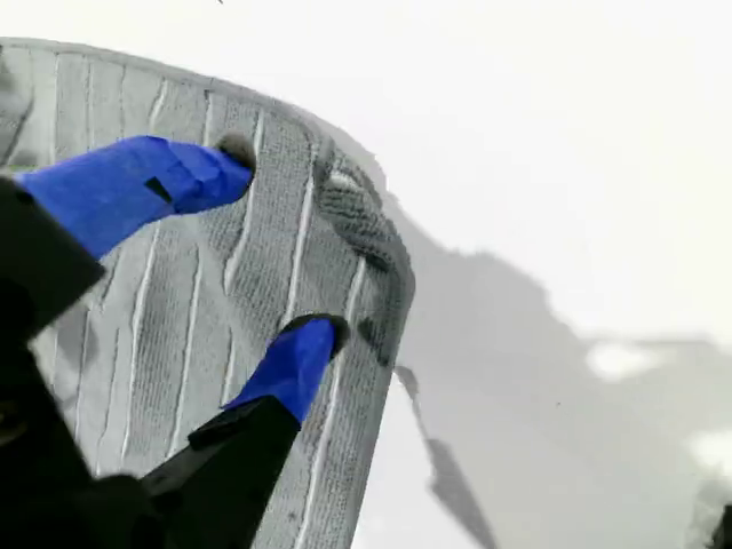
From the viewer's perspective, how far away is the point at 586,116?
0.411ft

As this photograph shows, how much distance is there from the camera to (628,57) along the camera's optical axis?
4.64 inches

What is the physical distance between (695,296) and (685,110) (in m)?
0.042

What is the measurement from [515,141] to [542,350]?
5.6 centimetres

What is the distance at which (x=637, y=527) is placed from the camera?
13.4 cm

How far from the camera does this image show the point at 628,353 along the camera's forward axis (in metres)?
0.129

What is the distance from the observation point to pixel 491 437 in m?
0.151

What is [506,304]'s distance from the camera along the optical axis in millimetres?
143

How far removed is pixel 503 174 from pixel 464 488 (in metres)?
0.094

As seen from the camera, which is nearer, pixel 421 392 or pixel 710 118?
pixel 710 118

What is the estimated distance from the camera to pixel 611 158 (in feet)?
0.407

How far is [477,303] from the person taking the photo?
14.7cm

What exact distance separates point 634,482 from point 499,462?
0.035 meters

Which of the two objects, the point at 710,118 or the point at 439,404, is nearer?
the point at 710,118

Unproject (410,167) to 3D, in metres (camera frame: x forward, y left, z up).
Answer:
(0.152, -0.012, 0.031)

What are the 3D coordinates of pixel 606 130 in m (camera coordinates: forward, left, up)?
(0.124, -0.056, 0.034)

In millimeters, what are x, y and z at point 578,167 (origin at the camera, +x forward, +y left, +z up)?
(128, -52, 26)

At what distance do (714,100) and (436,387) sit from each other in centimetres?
10.0

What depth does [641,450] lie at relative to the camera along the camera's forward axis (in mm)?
131
